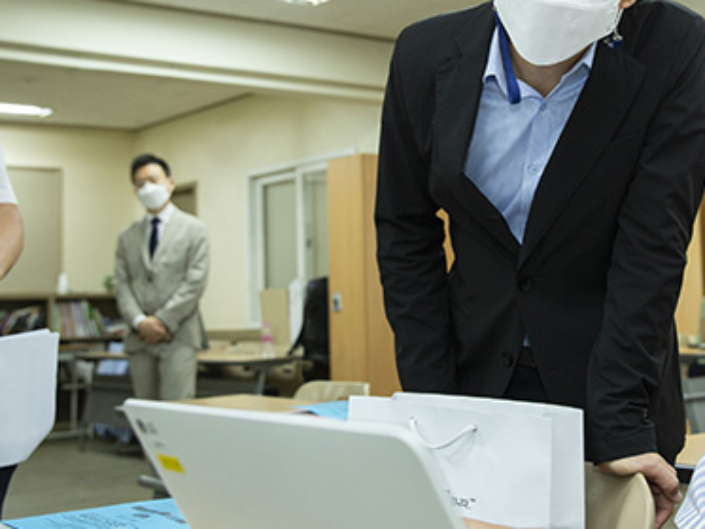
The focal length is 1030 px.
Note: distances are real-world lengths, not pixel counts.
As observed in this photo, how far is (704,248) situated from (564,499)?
8.66 metres

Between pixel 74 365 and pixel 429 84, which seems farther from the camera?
pixel 74 365

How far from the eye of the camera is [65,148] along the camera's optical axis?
38.9 feet

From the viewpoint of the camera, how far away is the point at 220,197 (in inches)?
428

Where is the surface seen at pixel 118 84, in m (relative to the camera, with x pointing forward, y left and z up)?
(9.59, 2.12, 1.65)

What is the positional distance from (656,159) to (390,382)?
18.3 feet

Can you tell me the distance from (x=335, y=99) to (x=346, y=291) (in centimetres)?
212

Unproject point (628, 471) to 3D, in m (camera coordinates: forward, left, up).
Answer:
(1.42, -0.39, -0.29)

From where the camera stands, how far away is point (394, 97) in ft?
6.01

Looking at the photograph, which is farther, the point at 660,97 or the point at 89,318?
the point at 89,318

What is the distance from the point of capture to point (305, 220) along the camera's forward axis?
968 centimetres

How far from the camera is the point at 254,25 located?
7.89 metres

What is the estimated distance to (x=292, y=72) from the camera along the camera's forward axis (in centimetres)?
802

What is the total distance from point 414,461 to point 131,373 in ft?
22.2

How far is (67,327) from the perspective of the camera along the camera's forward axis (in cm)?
1073

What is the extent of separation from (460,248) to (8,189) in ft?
3.28

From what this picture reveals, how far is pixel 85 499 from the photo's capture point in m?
6.00

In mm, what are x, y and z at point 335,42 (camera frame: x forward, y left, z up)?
(8188, 131, 1769)

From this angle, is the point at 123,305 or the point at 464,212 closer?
the point at 464,212

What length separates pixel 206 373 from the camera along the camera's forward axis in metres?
9.28

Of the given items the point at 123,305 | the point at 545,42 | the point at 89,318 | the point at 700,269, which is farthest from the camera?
the point at 89,318

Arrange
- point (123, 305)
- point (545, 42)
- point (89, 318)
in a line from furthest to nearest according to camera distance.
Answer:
1. point (89, 318)
2. point (123, 305)
3. point (545, 42)

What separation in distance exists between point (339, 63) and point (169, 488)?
7547 mm
